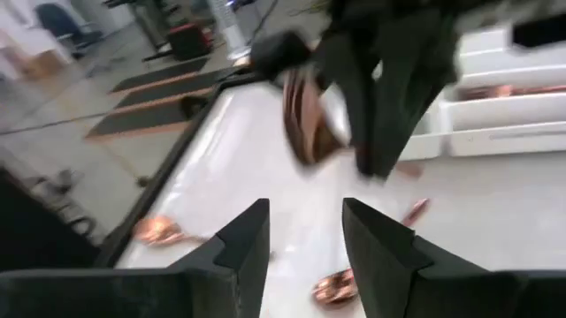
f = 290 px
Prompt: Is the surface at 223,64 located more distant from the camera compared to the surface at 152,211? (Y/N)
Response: Y

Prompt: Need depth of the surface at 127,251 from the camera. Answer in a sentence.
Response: The camera is 0.39 m from the surface at 127,251.

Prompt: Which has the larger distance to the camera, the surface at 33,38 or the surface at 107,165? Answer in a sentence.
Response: The farther one is the surface at 33,38.

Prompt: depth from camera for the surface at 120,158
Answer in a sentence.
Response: I'd estimate 2.48 m.

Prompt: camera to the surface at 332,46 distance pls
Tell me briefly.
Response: Maybe 0.17 m.

